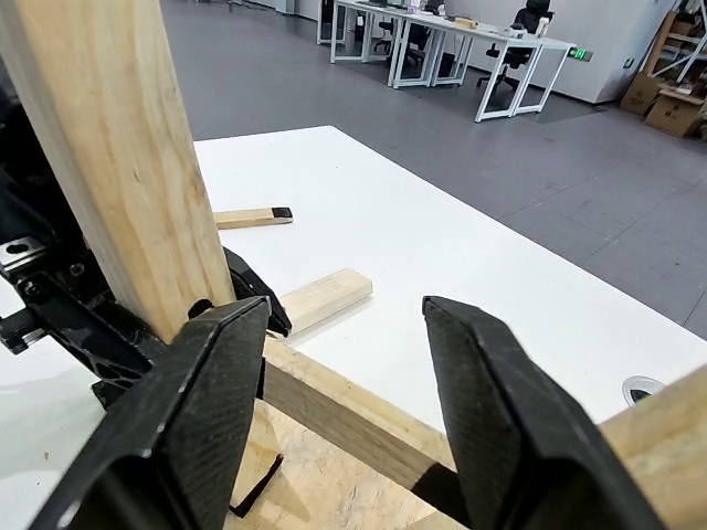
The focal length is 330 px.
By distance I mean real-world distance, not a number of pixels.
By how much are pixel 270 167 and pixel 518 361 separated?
0.520 meters

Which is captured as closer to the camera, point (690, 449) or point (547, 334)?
point (690, 449)

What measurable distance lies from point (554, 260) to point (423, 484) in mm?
413

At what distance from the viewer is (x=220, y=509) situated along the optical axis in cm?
7.0

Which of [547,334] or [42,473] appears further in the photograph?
[547,334]

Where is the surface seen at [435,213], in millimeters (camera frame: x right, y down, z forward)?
(122, -104, 476)

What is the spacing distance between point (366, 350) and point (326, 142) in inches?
17.94

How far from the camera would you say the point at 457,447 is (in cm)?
7.8

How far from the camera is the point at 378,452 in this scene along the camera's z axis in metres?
0.104

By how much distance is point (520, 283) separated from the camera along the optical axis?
384mm

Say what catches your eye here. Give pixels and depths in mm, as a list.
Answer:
- crossbar (354, 424): 105 mm

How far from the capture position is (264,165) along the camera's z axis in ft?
1.714

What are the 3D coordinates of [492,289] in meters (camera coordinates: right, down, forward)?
(0.157, 0.004, 0.371)

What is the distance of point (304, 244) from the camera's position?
39.0 cm

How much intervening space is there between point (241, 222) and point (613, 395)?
0.408m

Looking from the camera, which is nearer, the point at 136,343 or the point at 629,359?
the point at 136,343

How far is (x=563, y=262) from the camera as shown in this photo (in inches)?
16.60

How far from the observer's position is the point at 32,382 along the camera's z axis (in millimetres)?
239
